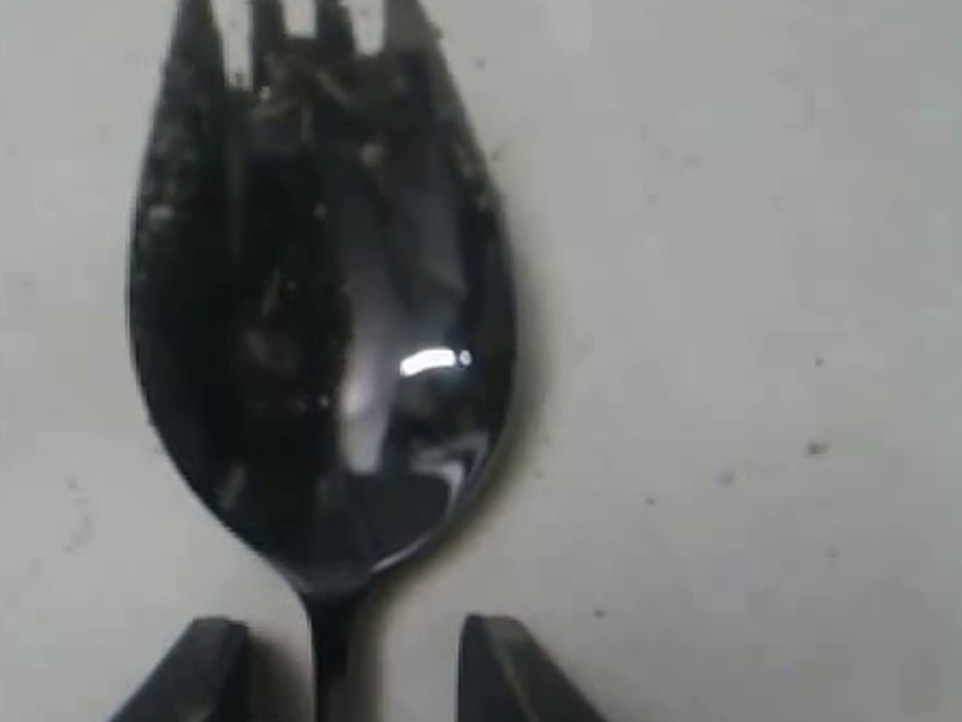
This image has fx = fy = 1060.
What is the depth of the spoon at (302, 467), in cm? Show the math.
Real span ≈ 3.3 cm
Edges: (182, 475), (501, 455)
Span in the image = √((501 − 182)² + (475 − 455)²) = 320 px
Depth = focal length × real span ÷ span in the image = 1060 × 3.3 ÷ 320 = 10.9 cm
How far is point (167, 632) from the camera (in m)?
0.13
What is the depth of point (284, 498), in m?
0.11
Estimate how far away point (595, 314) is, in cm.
10.9
